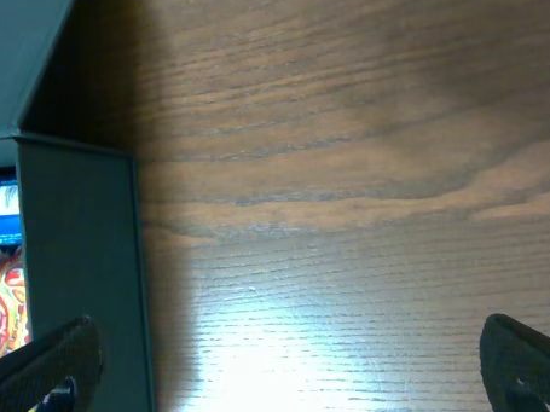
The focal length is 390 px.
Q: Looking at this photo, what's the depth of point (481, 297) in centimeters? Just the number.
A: 19.3
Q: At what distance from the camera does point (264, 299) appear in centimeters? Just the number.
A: 22.7
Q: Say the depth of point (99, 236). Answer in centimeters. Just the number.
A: 21.2
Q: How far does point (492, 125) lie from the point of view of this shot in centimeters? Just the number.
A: 19.0
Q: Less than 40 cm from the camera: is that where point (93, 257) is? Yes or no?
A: yes
